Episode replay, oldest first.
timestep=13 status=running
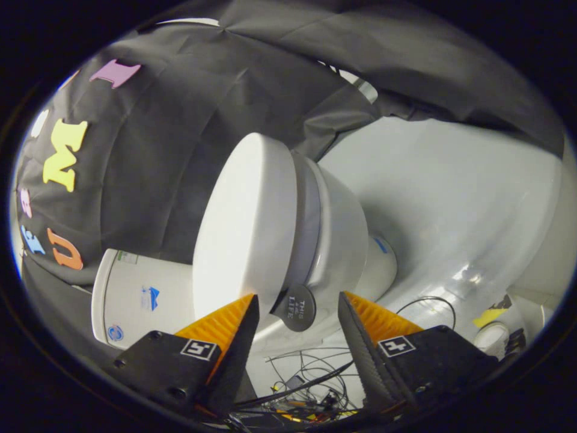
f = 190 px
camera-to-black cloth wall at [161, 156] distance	71.3 cm
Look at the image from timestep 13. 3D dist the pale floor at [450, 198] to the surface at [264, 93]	83.7 cm
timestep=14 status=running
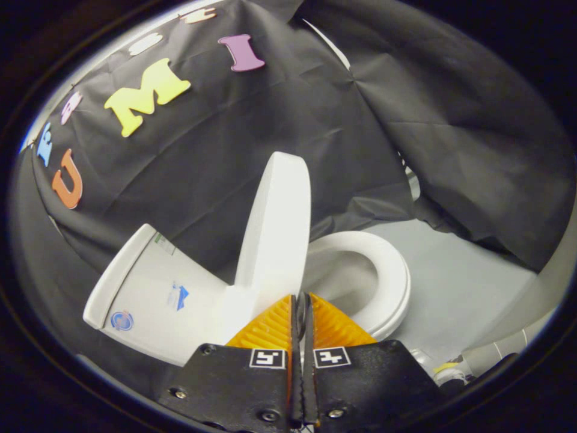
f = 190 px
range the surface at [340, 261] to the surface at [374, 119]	74.2 cm
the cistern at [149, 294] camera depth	29.6 cm
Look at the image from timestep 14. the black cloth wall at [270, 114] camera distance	77.6 cm
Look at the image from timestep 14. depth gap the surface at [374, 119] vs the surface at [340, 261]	27.0 cm
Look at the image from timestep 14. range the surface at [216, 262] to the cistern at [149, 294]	84.2 cm
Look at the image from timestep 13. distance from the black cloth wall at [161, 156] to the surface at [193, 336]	92.1 cm
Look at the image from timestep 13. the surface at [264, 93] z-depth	68.0 cm
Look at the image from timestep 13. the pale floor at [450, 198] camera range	36.5 cm
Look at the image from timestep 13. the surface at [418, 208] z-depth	44.2 cm
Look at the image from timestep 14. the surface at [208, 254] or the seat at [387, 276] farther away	the surface at [208, 254]
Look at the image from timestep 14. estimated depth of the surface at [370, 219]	104.9 cm
